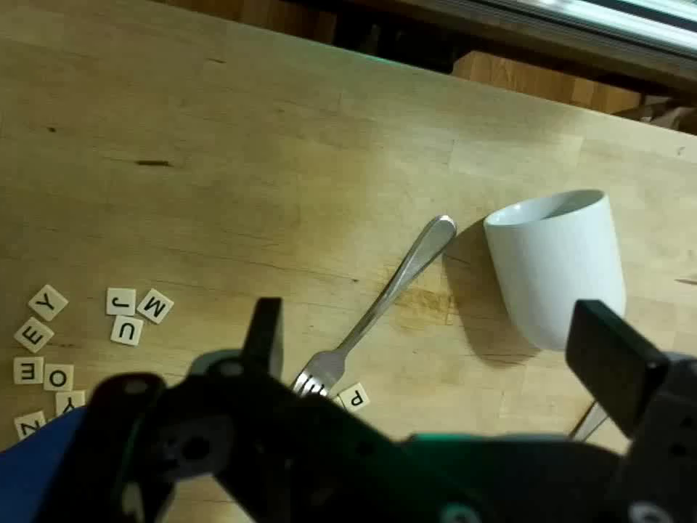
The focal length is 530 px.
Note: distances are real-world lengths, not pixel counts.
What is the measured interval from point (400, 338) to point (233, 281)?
135mm

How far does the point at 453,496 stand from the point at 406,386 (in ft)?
1.162

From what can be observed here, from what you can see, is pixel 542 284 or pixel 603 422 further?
pixel 603 422

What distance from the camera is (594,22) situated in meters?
0.454

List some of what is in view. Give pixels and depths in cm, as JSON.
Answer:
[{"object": "mug", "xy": [555, 272], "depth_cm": 35.3}, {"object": "fork", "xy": [392, 287], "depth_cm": 40.3}]

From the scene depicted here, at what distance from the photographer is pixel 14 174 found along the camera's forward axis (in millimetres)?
341

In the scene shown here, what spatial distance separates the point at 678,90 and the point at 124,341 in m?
0.596

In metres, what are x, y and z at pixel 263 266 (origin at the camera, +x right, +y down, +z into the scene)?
(-0.062, 0.004, 0.383)

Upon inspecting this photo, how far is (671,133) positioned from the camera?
17.37 inches

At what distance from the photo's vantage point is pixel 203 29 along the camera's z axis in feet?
1.168

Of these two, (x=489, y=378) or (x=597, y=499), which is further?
(x=489, y=378)

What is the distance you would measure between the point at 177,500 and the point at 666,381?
37.1cm

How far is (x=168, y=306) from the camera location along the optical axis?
1.222 feet

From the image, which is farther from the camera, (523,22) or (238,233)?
(523,22)

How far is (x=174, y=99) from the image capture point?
35.7cm

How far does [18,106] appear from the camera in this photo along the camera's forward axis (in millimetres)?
337

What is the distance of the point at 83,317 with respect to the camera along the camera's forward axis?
0.361 metres

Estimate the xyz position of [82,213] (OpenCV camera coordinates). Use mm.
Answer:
(-181, -32, 353)
